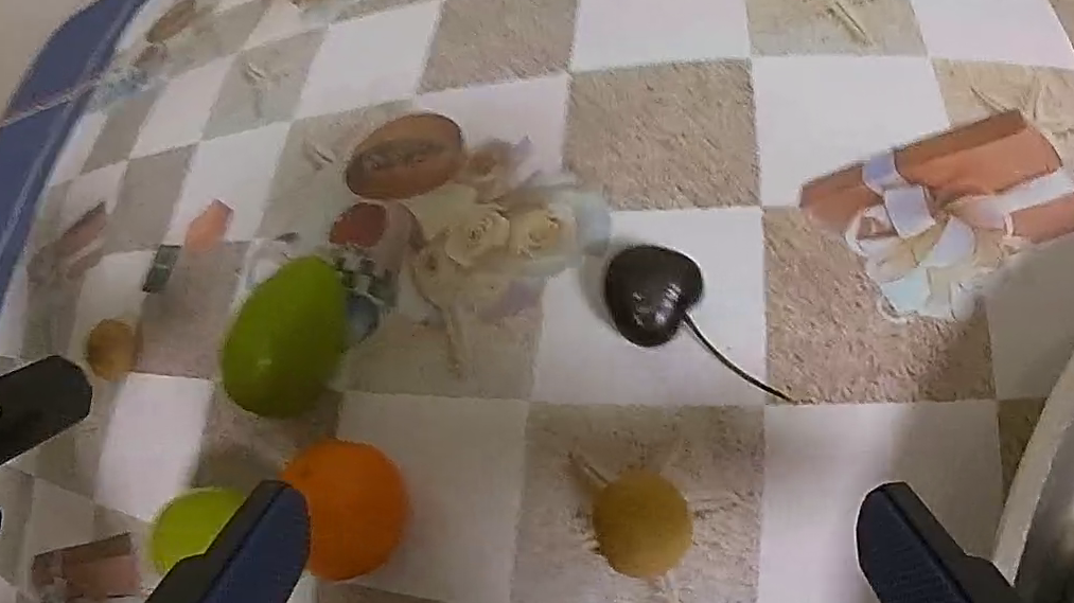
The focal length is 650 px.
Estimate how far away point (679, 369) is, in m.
0.181
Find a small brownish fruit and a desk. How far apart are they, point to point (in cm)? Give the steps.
Small brownish fruit: at (641, 524), depth ≈ 14.7 cm
Desk: at (668, 125), depth ≈ 21.5 cm
Offset across the image ≈ 11.4 cm
Depth offset = 21.5 - 14.7 = 6.8 cm
Straight-line distance = sqrt(offset across the image^2 + depth offset^2) = sqrt(11.4^2 + 6.8^2) = 13.3 cm
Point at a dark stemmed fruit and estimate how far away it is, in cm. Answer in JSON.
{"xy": [653, 295], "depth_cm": 17.2}
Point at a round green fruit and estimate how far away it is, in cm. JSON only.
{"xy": [191, 524], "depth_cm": 16.6}
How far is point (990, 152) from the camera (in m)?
0.180
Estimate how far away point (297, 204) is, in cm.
25.0
